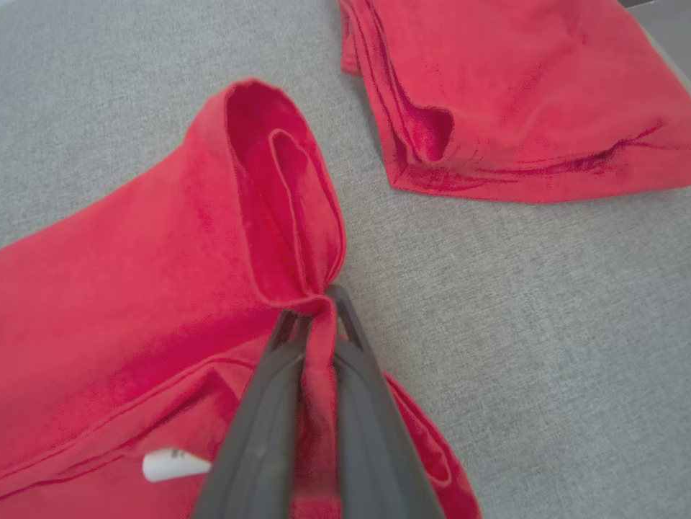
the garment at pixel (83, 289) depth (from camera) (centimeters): 13.7
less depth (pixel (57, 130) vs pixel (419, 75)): pixel (419, 75)
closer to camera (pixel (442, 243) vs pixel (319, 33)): pixel (442, 243)
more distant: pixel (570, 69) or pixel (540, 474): pixel (570, 69)
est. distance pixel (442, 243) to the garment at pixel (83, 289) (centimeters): 15.1
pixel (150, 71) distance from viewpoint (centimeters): 19.2
